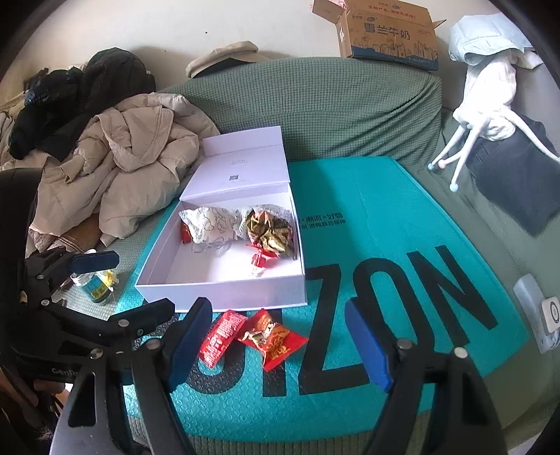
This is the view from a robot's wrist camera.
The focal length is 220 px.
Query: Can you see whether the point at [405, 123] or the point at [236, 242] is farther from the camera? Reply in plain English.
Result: The point at [405, 123] is the farther one.
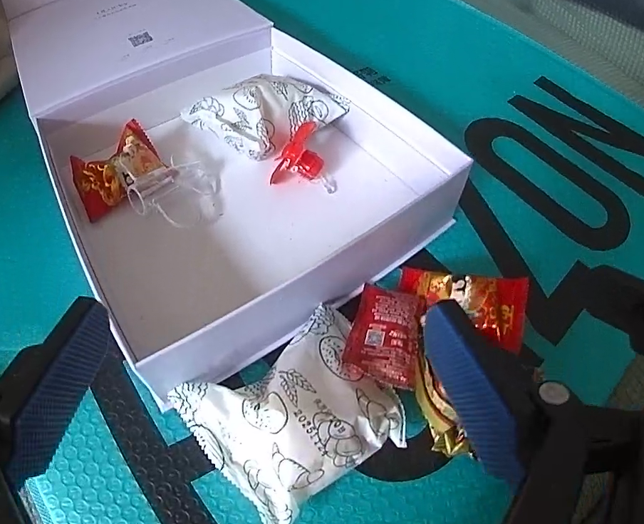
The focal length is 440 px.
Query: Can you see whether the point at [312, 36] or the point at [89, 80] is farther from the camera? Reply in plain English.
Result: The point at [312, 36] is the farther one.
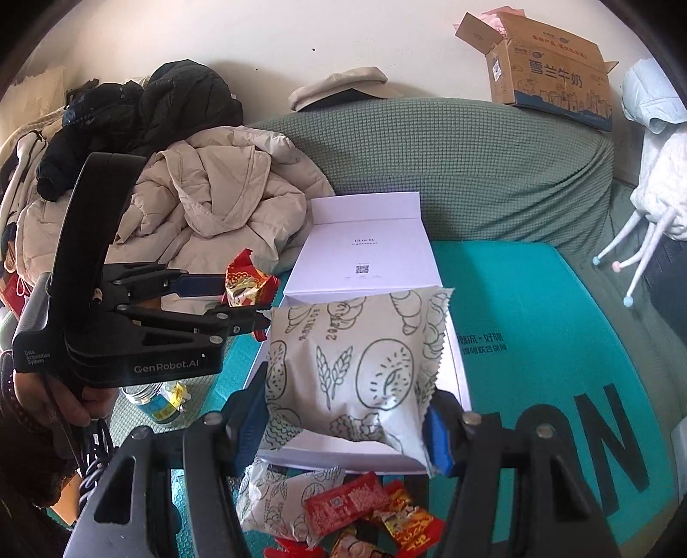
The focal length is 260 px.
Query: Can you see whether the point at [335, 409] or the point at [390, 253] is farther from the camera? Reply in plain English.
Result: The point at [390, 253] is the farther one.
